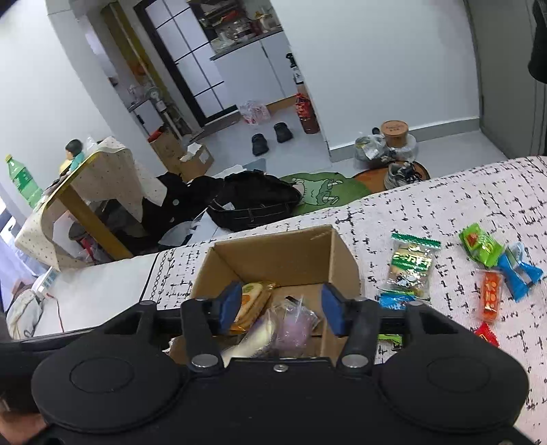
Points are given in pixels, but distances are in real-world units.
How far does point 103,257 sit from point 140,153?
2.452 ft

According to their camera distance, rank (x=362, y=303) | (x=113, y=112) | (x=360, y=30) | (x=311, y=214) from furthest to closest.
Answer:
(x=113, y=112) > (x=360, y=30) > (x=311, y=214) > (x=362, y=303)

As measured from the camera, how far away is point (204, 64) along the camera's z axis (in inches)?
95.88

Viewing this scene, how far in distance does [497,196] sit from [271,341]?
0.356 m

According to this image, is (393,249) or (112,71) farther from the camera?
(112,71)

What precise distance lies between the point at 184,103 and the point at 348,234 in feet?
10.261

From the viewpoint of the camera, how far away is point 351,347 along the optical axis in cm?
6.3

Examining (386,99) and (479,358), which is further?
(386,99)

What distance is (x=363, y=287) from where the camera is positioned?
11.34 inches

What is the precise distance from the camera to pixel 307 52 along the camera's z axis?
0.964 meters

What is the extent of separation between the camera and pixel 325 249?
0.265 metres

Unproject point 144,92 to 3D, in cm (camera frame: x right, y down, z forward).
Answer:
(-158.5, -154.0, 236.7)

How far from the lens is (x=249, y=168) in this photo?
164.7cm

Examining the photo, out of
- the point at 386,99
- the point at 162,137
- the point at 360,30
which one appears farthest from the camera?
the point at 162,137

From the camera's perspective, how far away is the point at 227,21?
198.4cm

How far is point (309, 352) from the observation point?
247 millimetres

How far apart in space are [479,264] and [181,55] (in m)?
3.262

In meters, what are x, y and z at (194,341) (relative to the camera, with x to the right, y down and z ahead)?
(-0.024, 0.033, 0.064)

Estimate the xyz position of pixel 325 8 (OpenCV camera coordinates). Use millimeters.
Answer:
(194, -936, 793)

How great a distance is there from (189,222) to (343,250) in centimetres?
117.1

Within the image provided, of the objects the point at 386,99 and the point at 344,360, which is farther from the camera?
the point at 386,99

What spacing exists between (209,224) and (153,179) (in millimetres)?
320

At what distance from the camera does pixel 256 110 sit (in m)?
2.153
